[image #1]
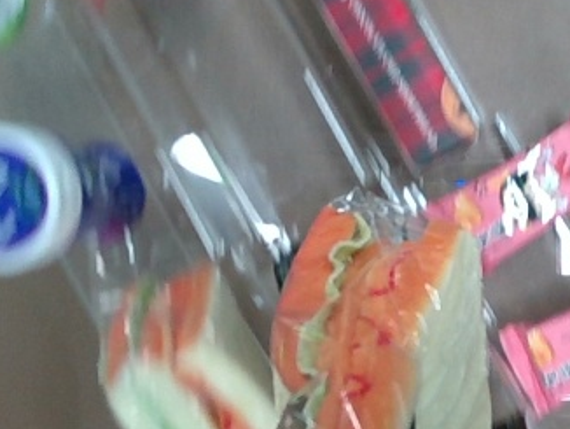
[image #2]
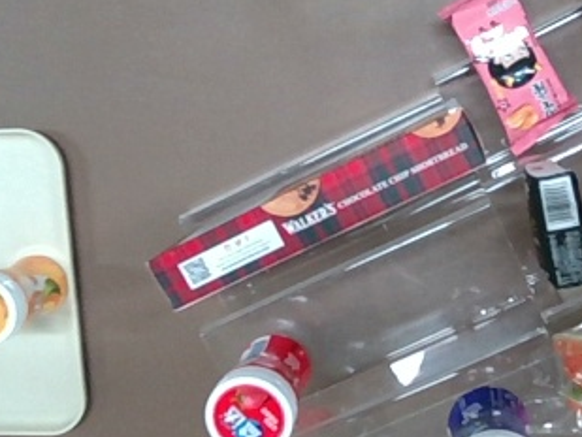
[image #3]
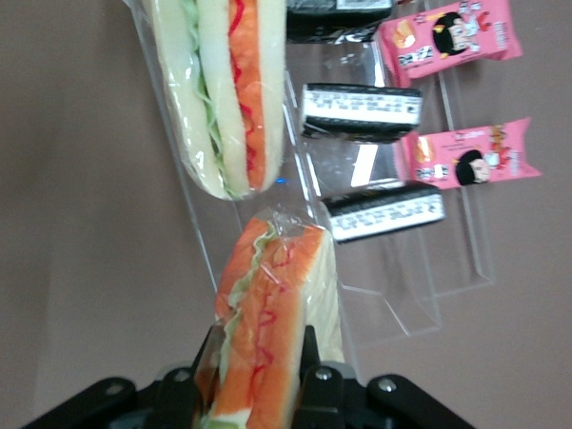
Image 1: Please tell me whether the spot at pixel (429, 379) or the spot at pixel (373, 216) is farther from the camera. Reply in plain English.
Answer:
Checking the spot at pixel (429, 379) against the spot at pixel (373, 216), the farther from the camera turns out to be the spot at pixel (373, 216).
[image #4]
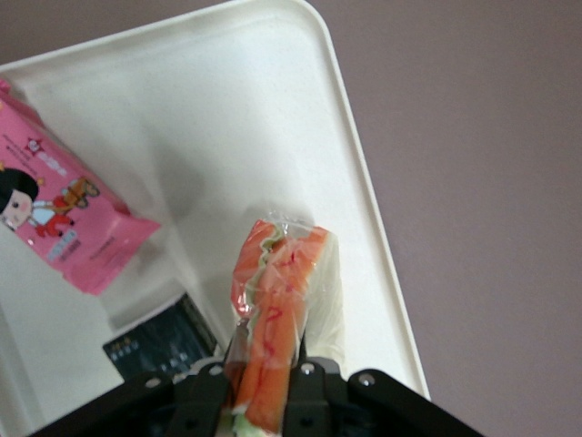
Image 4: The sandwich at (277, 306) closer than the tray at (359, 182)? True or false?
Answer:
true
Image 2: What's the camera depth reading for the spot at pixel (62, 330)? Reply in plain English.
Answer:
The spot at pixel (62, 330) lies at roughly 66.0 cm from the camera.
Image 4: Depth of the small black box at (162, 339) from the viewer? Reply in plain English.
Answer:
The camera's distance to the small black box at (162, 339) comes out to 20.1 cm.
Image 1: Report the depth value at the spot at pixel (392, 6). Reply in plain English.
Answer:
From where the picture was taken, the spot at pixel (392, 6) is about 36.2 cm away.
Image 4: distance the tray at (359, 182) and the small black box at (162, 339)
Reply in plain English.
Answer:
The Euclidean distance from the tray at (359, 182) to the small black box at (162, 339) measures 15.4 cm.
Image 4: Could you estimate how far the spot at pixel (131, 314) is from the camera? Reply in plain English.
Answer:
The spot at pixel (131, 314) sits 22.6 cm from the camera.
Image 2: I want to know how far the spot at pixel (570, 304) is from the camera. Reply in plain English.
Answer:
The spot at pixel (570, 304) lies at roughly 46.4 cm from the camera.
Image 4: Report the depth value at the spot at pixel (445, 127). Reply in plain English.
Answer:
The camera is separated from the spot at pixel (445, 127) by 23.1 cm.
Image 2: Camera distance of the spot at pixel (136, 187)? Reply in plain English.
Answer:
The estimated depth of the spot at pixel (136, 187) from the camera is 62.8 cm.
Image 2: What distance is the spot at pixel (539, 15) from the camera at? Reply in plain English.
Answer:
The spot at pixel (539, 15) appears at a camera distance of 53.9 cm.
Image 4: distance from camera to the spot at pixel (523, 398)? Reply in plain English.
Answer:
The image puts the spot at pixel (523, 398) at a depth of 25.1 cm.
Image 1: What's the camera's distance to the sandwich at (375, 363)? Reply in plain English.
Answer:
The camera's distance to the sandwich at (375, 363) comes out to 14.0 cm.
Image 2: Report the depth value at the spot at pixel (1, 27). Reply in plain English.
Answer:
The z-distance from the camera to the spot at pixel (1, 27) is 62.8 cm.
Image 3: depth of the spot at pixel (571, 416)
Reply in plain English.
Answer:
Seen from the camera, the spot at pixel (571, 416) lies at a depth of 41.3 cm.
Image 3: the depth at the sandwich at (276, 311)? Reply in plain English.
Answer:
In camera coordinates, the sandwich at (276, 311) has a depth of 13.1 cm.
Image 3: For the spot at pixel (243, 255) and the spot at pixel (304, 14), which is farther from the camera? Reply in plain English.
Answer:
When the spot at pixel (243, 255) and the spot at pixel (304, 14) are compared by camera distance, the farther is the spot at pixel (304, 14).
